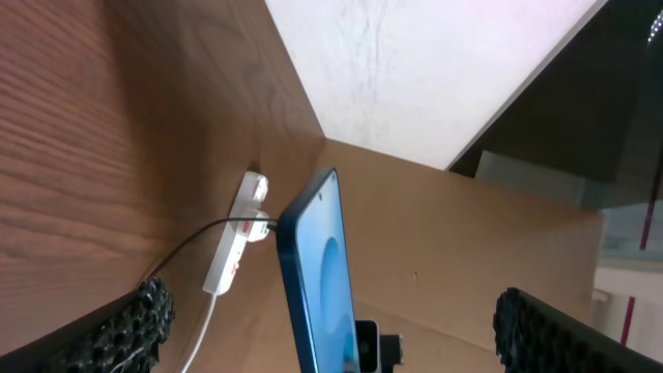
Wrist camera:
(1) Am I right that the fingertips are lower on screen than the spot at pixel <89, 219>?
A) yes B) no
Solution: A
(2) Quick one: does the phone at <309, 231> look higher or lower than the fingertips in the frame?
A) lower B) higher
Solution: B
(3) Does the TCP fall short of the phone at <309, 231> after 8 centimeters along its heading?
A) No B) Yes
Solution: A
